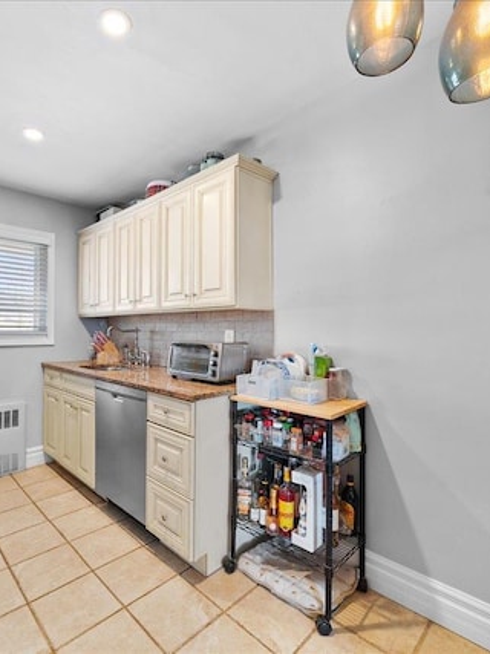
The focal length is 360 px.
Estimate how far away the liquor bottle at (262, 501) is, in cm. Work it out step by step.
Edges: (264, 479), (264, 527)
Real size ≈ 25.3 cm
Apparent size = 527 − 479 = 48 px
Distance from the camera = focal length × real size / apparent size = 360 × 25.3 / 48 = 189.8 cm
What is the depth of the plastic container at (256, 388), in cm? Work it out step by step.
Edges: (235, 383), (281, 389)
Real size ≈ 24.5 cm
Apparent size = √((281 − 235)² + (389 − 383)²) = 46 px
Distance from the camera = focal length × real size / apparent size = 360 × 24.5 / 46 = 191.7 cm
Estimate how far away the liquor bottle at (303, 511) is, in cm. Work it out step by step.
Edges: (304, 486), (301, 535)
Real size ≈ 23.5 cm
Apparent size = √((304 − 301)² + (535 − 486)²) = 49 px
Distance from the camera = focal length × real size / apparent size = 360 × 23.5 / 49 = 172.7 cm
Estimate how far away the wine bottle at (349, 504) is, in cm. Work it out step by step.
Edges: (348, 474), (348, 534)
Real size ≈ 30.8 cm
Apparent size = 534 − 474 = 60 px
Distance from the camera = focal length × real size / apparent size = 360 × 30.8 / 60 = 184.8 cm
